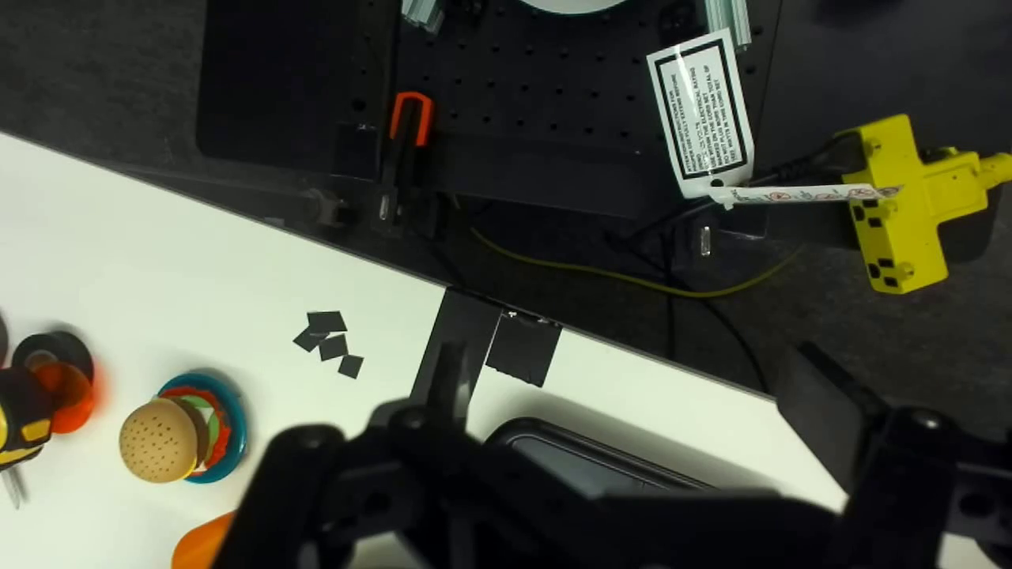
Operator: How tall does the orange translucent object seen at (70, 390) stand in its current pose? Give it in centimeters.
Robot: ~3.7 cm
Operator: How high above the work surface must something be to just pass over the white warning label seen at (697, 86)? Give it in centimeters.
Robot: ~6.7 cm
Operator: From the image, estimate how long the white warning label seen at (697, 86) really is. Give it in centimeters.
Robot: ~8.8 cm
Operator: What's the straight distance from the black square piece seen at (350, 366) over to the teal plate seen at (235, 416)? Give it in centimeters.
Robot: ~11.2 cm
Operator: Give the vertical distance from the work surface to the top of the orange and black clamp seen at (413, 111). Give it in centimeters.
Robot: ~5.4 cm
